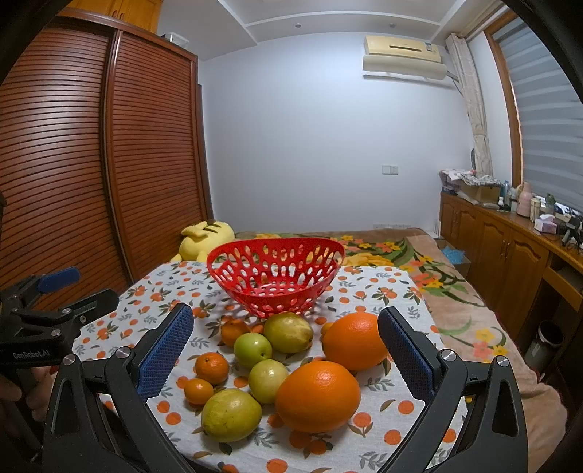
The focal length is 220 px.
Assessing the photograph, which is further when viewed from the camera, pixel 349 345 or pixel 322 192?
pixel 322 192

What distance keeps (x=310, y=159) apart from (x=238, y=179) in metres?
0.808

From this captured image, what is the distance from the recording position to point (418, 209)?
2.056 m

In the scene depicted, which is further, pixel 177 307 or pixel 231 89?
pixel 231 89

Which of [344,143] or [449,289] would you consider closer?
[449,289]

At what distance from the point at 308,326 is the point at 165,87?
1381 millimetres

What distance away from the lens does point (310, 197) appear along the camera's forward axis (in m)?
2.276

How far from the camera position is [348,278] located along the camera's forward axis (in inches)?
19.50

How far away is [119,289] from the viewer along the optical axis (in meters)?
0.803

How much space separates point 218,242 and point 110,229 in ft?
2.045

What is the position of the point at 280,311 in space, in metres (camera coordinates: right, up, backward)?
(-0.008, -0.106, -0.325)

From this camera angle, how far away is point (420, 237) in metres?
1.347

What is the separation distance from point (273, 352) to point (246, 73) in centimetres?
260.0

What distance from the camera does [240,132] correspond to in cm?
217.9

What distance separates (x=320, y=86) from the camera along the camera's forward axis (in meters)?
1.838

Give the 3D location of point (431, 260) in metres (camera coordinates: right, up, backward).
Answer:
(0.824, -0.107, -1.066)

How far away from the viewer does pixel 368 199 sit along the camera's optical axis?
7.063 feet
